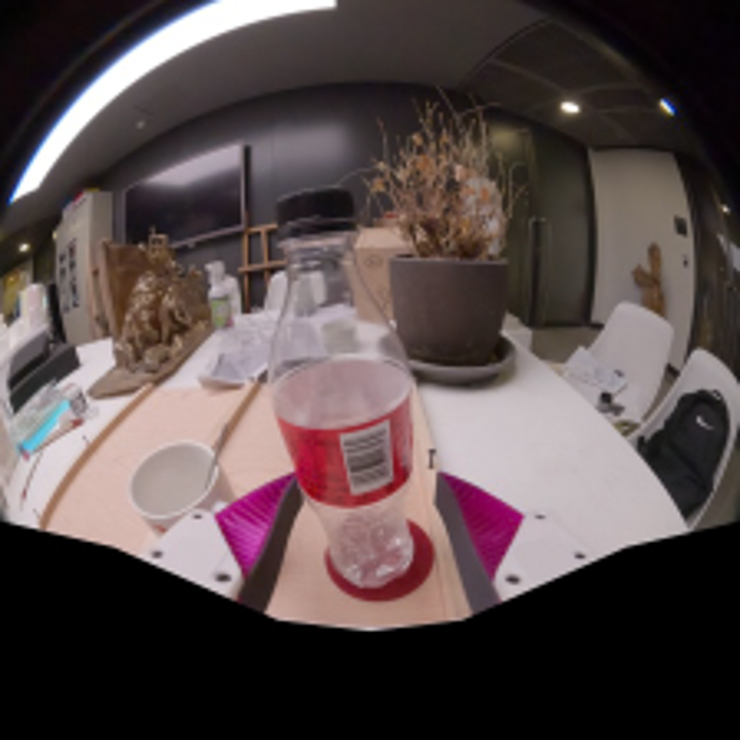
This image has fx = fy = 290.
**Question:** How wide is the bottle at pixel (341, 378) from the gripper's point of view?
[A] 5 cm [B] 3 cm
**Answer:** A

**Question:** depth from camera for the cup
[A] 20 cm [B] 4 cm [C] 9 cm
**Answer:** A

